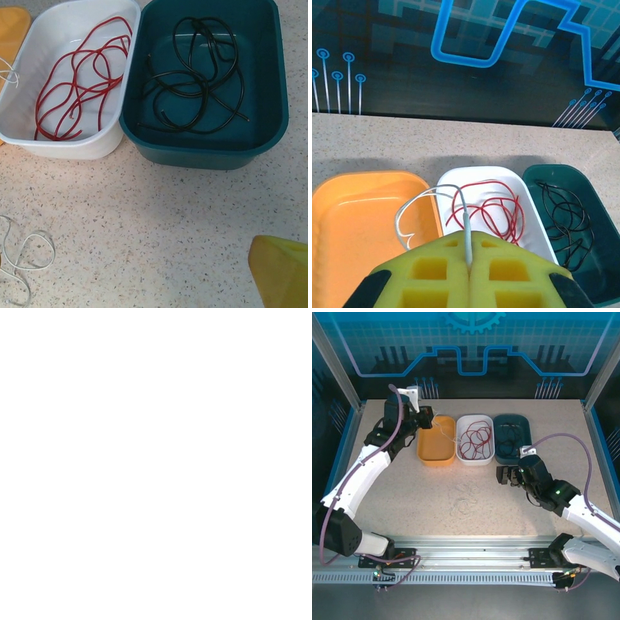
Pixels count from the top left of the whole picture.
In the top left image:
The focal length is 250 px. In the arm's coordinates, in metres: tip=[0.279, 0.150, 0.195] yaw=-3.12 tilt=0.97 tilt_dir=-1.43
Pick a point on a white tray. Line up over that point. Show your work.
White tray: pixel (64, 58)
Spot straight below the gripper: (155, 276)
Error right in the picture ≈ -0.122 m
Error up in the picture ≈ 0.324 m
Picture right, in the arm's axes = (cos(yaw), sin(yaw)) = (cos(-3.12), sin(-3.12)) = (-1.000, -0.022)
Picture up, in the arm's axes = (-sin(yaw), cos(yaw)) = (0.022, -1.000)
Move = error right × picture right + error up × picture up = -0.122 × (-1.000, -0.022) + 0.324 × (0.022, -1.000) = (0.129, -0.321) m
New position = tip + move = (0.279, 0.150) + (0.129, -0.321) = (0.408, -0.171) m
Length of the move = √(0.129² + (-0.321)²) = 0.346 m
Already lined up (within 0.02 m)? 0.346 ≥ 0.02, so no
